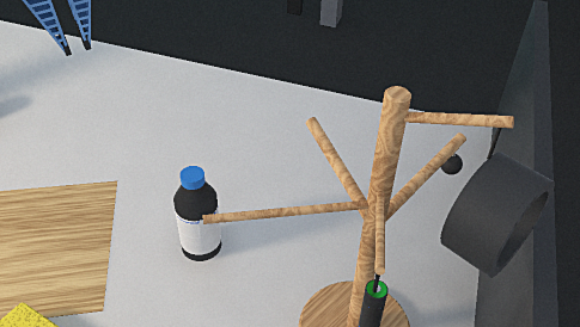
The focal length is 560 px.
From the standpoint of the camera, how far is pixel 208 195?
2.391 ft

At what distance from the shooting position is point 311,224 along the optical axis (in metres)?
0.842

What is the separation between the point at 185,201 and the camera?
721 mm

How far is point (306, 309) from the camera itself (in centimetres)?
72.2

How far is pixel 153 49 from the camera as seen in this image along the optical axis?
9.154 feet

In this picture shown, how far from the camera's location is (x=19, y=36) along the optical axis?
47.38 inches

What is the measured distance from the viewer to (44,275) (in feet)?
2.533

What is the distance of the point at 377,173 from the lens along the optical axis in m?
0.508
